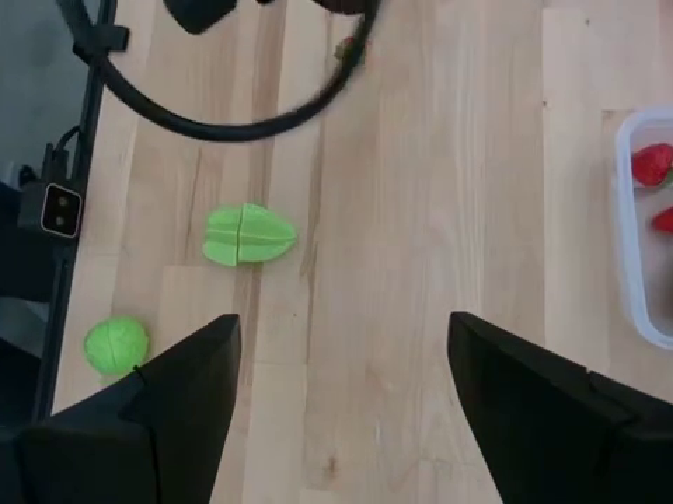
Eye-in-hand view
<question>how far forward along the approach axis is the tupperware seen at [663, 287] relative to the finger tips
Give it in cm. Number only.</question>
<answer>22.1</answer>
<question>How far left/right must the TCP travel to sit in line with the tupperware seen at [663, 287]? Give it in cm. Number only. Use signs: + is right.</question>
<answer>27.3</answer>
